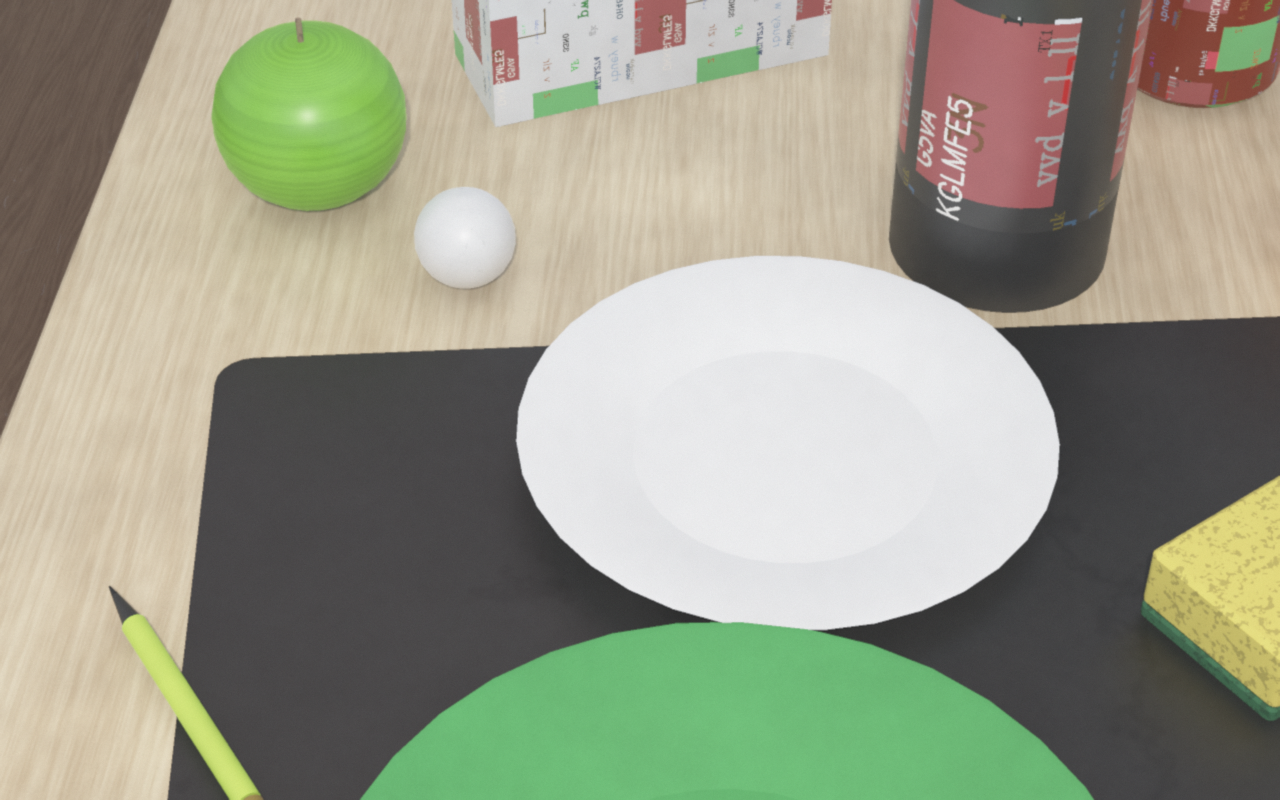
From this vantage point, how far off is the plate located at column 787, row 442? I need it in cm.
82.4cm

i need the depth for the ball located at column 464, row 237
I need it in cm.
86.8cm

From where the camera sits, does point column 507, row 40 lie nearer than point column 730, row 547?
Nope

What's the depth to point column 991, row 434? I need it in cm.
81.6cm

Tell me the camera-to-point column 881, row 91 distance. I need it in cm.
99.6cm

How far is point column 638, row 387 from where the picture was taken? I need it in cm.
84.1cm

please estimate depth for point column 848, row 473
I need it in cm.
81.2cm

